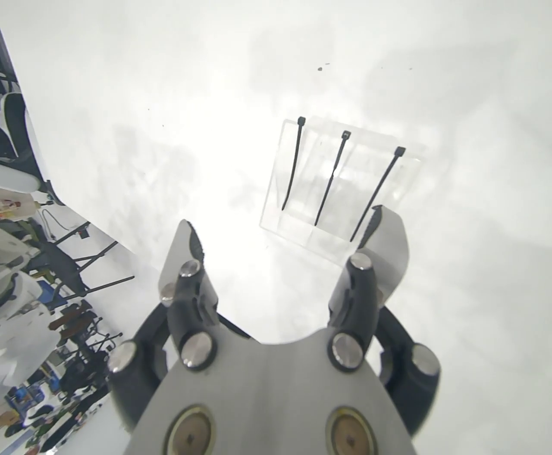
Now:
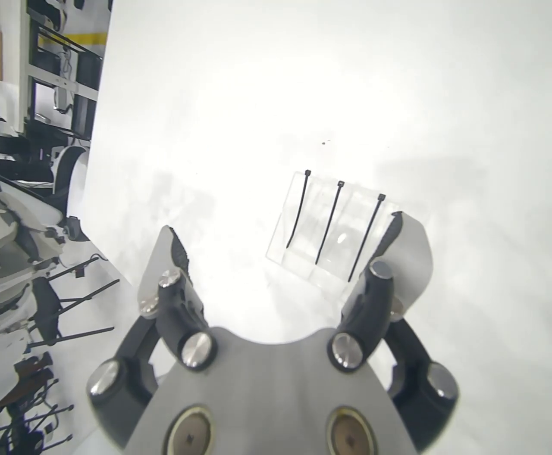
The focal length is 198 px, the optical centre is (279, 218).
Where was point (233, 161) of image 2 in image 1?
[205, 106]
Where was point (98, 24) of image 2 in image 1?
out of view
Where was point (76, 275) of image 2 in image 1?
[82, 236]
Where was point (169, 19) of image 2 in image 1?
out of view
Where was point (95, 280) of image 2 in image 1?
[101, 239]
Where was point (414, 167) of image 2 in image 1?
[443, 100]
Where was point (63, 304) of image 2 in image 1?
[79, 263]
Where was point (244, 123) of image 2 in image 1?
[208, 46]
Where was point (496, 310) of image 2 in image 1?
[507, 264]
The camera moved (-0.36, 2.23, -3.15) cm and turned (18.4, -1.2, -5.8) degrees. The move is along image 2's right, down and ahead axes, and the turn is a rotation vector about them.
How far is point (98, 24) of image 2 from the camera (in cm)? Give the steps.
In image 1: out of view, so can't triangulate
Depth by eye ≈ 147.3 cm
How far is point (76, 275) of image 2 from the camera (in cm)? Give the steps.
In image 1: (82, 236)
Lens distortion: too large to triangulate
Depth by eye ≈ 229.7 cm
